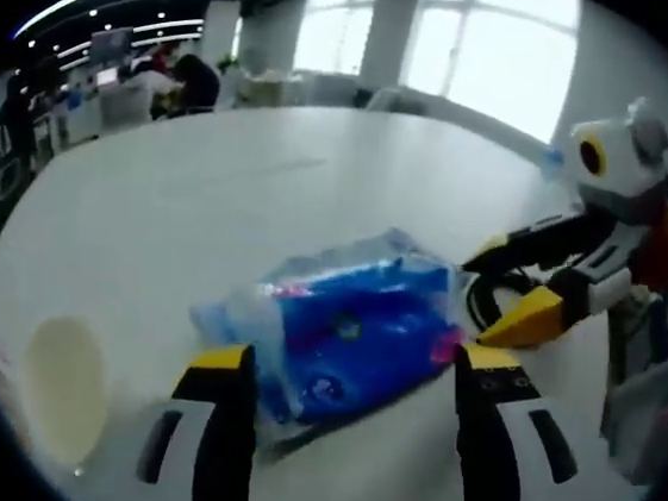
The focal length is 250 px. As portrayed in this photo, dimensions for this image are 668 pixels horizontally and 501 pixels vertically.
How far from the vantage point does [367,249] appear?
24.9 centimetres

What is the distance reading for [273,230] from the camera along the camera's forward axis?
0.880 feet

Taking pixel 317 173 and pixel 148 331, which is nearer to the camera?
pixel 148 331

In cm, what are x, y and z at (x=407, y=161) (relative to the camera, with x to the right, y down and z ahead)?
(16.8, -20.6, 54.0)

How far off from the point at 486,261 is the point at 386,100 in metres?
1.360

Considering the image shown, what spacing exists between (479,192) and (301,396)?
0.535 meters

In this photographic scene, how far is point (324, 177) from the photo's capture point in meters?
0.390

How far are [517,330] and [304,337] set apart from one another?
0.116 meters

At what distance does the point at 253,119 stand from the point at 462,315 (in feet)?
2.485

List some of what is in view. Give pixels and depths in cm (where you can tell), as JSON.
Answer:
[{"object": "big white table", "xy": [200, 199], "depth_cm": 29.4}, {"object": "pale round lid-like disc", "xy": [63, 384]}, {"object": "blue tissue pack", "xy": [343, 325], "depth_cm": 14.9}]

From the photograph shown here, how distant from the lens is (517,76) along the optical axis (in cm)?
136.6

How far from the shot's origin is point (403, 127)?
0.920m

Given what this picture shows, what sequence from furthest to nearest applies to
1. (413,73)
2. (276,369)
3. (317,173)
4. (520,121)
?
1. (413,73)
2. (520,121)
3. (317,173)
4. (276,369)

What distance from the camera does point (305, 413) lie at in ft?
0.377

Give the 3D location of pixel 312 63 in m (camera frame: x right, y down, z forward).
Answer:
(-0.396, -2.911, 3.170)

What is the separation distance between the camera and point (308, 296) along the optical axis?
13.6 centimetres

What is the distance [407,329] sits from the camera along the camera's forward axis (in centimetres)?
16.0

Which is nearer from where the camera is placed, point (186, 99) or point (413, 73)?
point (186, 99)
